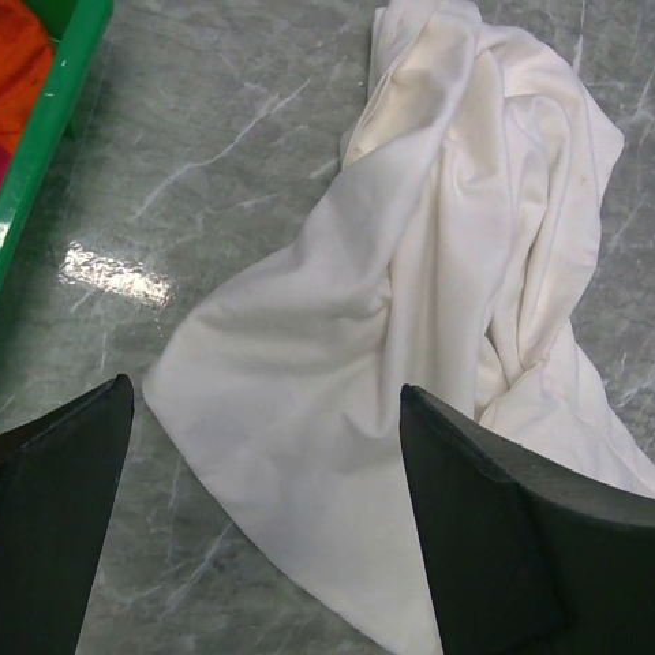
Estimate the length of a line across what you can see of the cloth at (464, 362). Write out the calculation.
Actual size ≈ 35.0 cm
Edges: (316, 596), (614, 127)
Size in pixels = sqrt((614 - 316)^2 + (596 - 127)^2) = 556 px
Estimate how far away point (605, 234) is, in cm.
36.1
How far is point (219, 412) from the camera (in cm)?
28.5
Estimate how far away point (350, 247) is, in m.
0.277
